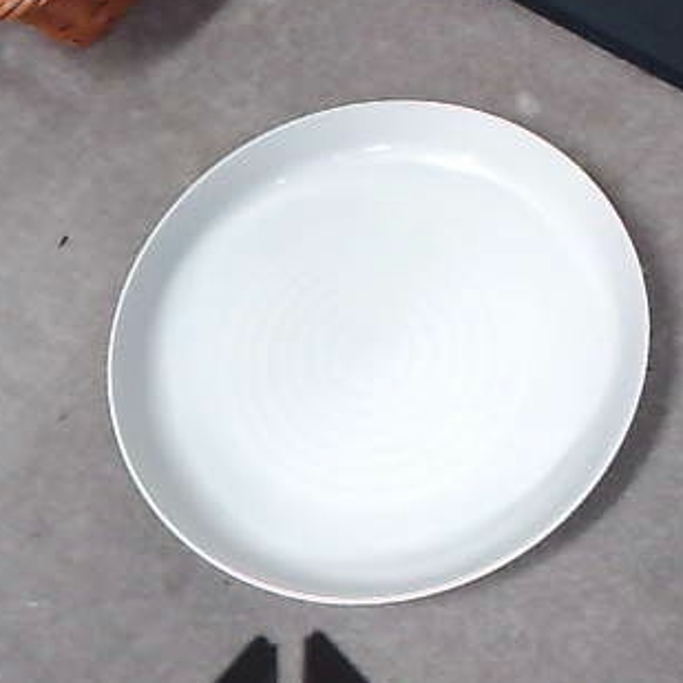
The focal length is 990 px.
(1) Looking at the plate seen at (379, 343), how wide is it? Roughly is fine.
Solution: My estimate is 0.19 m.
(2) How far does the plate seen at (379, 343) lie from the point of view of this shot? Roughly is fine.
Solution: Close to 0.35 m.
